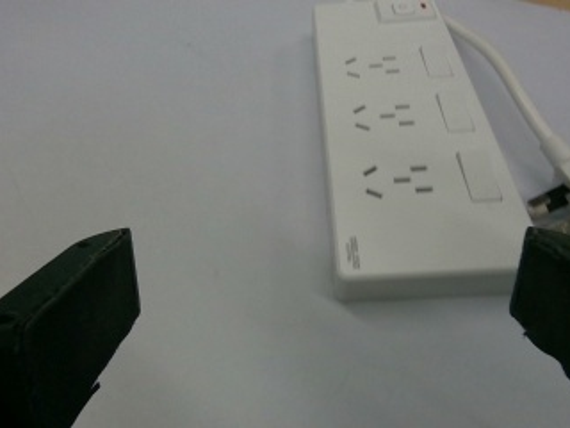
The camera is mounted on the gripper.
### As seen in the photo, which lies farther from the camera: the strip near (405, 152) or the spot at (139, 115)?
Checking the strip near (405, 152) against the spot at (139, 115), the farther from the camera turns out to be the spot at (139, 115).

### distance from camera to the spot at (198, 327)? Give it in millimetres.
Measured from the camera, the spot at (198, 327) is 180 millimeters away.

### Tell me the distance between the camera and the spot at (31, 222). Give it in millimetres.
From where the picture was taken, the spot at (31, 222) is about 222 millimeters away.

